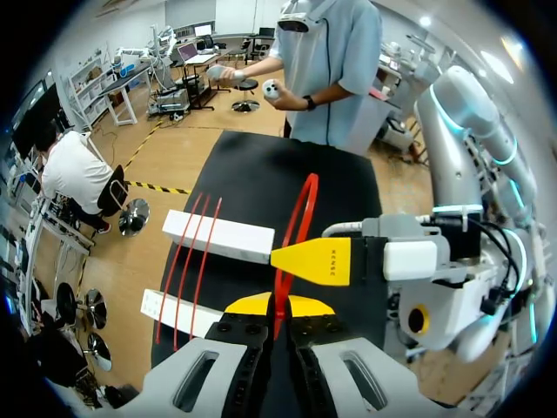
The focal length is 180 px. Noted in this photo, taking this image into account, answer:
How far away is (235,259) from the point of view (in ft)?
1.609

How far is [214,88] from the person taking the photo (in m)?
2.379

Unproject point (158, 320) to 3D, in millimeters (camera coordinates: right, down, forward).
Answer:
(-272, 231, 287)

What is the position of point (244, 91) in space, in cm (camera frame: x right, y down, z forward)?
(-49.1, -162.0, 197.0)

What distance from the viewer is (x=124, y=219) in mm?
1199

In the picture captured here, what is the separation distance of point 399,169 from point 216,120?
2384 mm

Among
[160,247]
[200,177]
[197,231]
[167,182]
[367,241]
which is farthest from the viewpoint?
[167,182]

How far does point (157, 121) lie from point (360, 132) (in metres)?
2.624

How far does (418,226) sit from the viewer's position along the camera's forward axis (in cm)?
9.2

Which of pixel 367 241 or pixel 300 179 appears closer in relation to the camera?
pixel 367 241

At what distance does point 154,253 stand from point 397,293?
1.855 metres

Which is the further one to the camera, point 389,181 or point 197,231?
point 389,181

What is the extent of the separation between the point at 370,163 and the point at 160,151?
204.0 centimetres

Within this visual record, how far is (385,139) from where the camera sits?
198.1 centimetres

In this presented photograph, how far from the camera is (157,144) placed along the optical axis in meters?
1.693

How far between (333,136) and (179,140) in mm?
1799

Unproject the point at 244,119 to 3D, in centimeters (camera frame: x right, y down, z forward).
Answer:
(-47.2, -117.2, 201.0)

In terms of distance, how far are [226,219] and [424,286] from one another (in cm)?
52.2

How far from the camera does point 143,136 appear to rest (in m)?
1.750

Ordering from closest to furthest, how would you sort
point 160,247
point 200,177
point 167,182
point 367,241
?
point 367,241 < point 200,177 < point 160,247 < point 167,182

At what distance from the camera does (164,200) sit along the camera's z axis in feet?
4.554

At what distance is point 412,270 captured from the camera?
0.250ft

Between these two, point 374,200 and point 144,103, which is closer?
point 374,200
